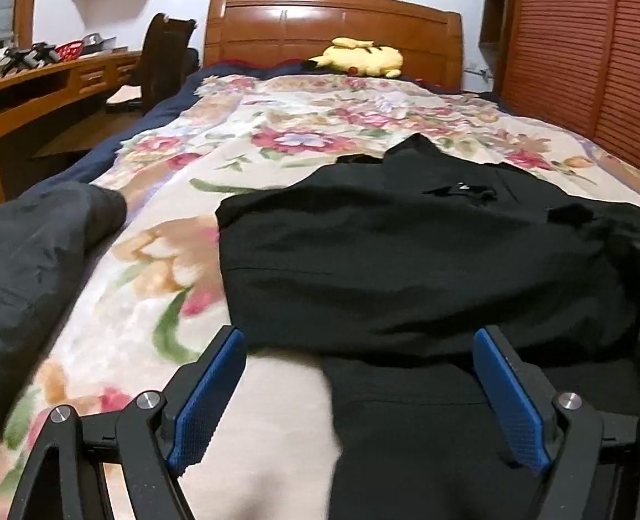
the spot at (626,74) depth:
0.631 metres
farther one between the spot at (584,348) and the spot at (103,232):
The spot at (103,232)
distance camera to the spot at (466,98):
1.367 metres
the spot at (321,359) compared to the spot at (141,41), nearer:
The spot at (321,359)
